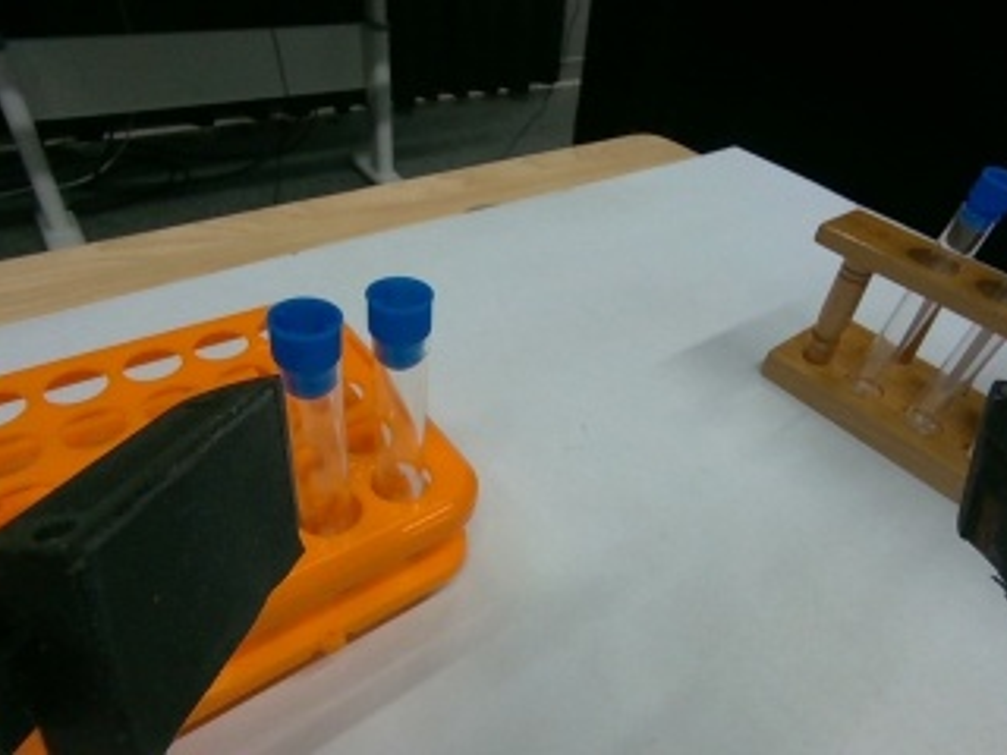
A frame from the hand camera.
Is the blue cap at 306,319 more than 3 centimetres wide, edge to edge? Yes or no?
No.
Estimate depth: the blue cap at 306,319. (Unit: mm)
About 152 millimetres.
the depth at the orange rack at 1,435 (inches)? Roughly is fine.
About 8 inches.
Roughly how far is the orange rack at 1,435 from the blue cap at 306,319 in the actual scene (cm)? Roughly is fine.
About 12 centimetres.
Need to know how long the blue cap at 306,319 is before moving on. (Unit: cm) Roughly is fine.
About 2 centimetres.
